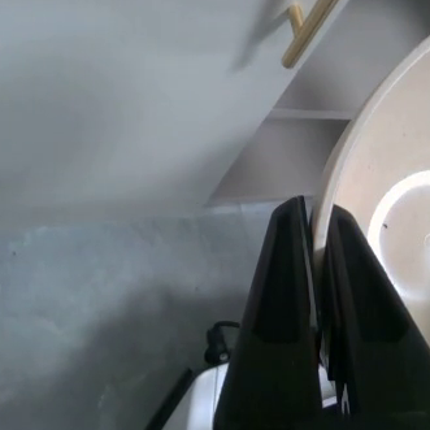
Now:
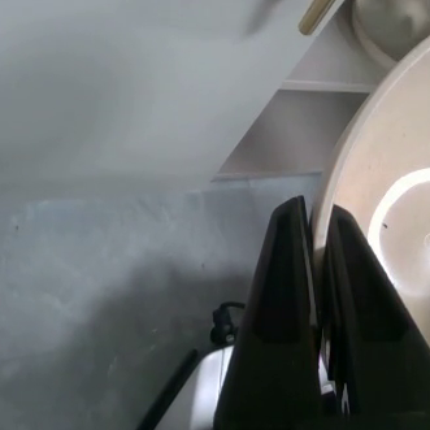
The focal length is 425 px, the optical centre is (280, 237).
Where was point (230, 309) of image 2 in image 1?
[224, 329]
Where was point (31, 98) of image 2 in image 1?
[35, 127]
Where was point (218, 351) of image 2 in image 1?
[213, 369]
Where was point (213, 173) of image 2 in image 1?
[205, 198]
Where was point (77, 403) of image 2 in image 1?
[71, 428]
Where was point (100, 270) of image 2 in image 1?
[95, 295]
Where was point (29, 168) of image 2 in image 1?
[29, 194]
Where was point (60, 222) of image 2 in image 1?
[56, 248]
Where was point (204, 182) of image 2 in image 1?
[197, 207]
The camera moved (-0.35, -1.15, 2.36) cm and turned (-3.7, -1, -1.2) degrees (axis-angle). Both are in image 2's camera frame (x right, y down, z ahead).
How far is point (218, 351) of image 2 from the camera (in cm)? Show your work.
In image 1: (213, 369)
Lens distortion: small
Without the rotation = (213, 369) rotated by (3.7, 1, 1.2) degrees = (219, 338)
Parallax in y = 338 − 351 = -13 px
Pixels from centre = 338 − 237 = 101 px
Depth = (focal length × move down − pixels from centre × move ahead) ÷ parallax = (425 × (-1.15) − 101 × 2.36) ÷ (-13) = (-488.75 − 238.36) ÷ (-13) = -727.11 ÷ (-13) = 55.9 cm
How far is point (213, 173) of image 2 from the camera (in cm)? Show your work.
In image 1: (205, 198)
Lens distortion: small
Without the rotation = (205, 198) rotated by (3.7, 1, 1.2) degrees = (213, 169)
Parallax in y = 169 − 173 = -4 px, too small to triangulate
Depth ≈ 65.8 cm
